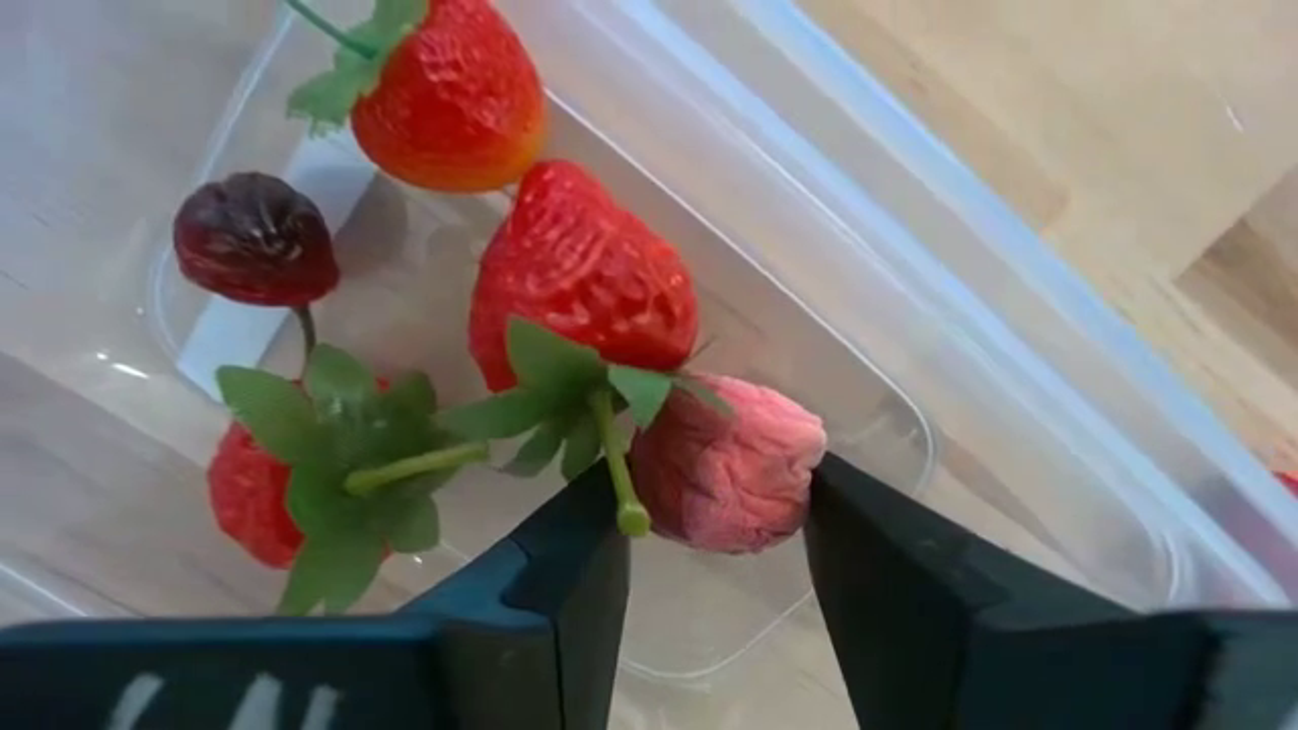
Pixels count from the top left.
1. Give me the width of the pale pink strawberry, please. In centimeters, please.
About 2.6 centimetres
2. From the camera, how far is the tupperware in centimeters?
About 10.4 centimetres
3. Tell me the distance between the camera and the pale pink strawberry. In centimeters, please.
About 9.2 centimetres
